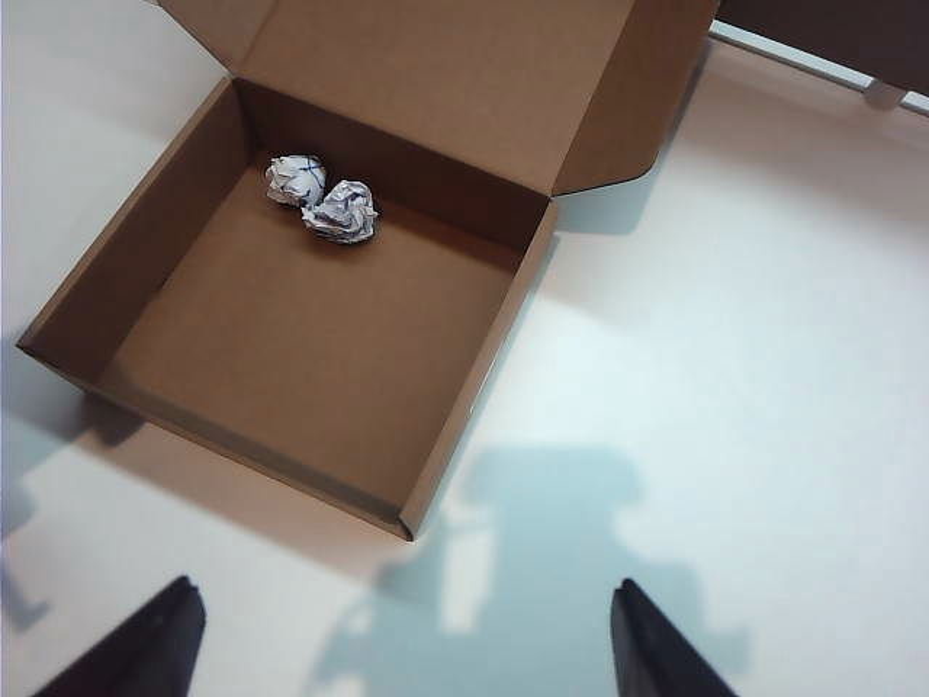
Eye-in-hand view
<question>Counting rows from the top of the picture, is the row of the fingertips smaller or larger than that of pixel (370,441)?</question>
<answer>larger</answer>
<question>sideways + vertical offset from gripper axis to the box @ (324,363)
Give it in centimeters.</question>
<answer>left 8.1, down 12.3</answer>
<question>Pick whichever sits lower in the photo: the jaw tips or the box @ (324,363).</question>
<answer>the jaw tips</answer>
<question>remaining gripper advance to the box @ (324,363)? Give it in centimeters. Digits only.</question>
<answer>25.1</answer>
